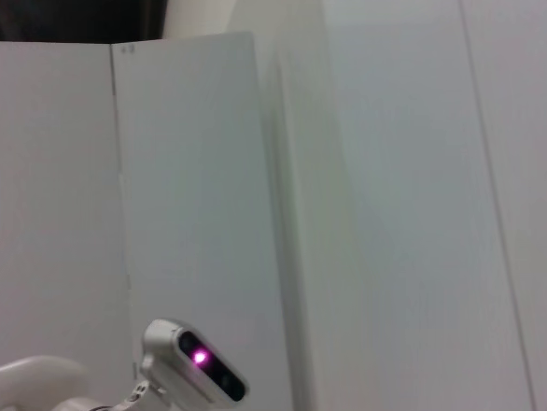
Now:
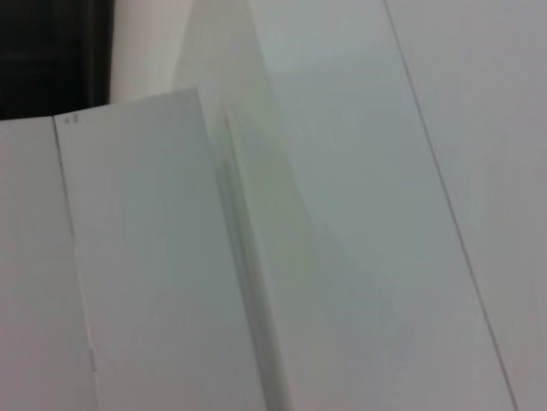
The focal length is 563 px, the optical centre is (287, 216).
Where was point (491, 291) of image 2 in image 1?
[518, 267]
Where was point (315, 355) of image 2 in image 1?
[337, 307]
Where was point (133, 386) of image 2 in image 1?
[161, 312]
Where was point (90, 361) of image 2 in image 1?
[124, 283]
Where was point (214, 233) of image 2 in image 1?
[253, 178]
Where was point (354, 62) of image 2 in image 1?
[416, 24]
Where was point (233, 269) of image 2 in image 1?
[267, 216]
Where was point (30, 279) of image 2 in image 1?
[76, 200]
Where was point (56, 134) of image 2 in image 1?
[112, 63]
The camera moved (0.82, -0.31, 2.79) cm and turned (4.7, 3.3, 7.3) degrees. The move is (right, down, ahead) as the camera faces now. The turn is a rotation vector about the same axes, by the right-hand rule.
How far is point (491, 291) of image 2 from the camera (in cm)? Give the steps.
In image 1: (518, 267)
Lens distortion: small
Without the rotation = (518, 267) rotated by (-4.7, -3.3, -7.3) degrees = (490, 285)
Parallax in y = 285 − 291 = -6 px, too small to triangulate
Depth by eye ≈ 56.8 cm
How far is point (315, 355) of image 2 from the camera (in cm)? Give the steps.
In image 1: (337, 307)
Lens distortion: small
Without the rotation = (337, 307) rotated by (-4.7, -3.3, -7.3) degrees = (319, 349)
Parallax in y = 349 − 355 = -6 px, too small to triangulate
Depth by eye ≈ 104.2 cm
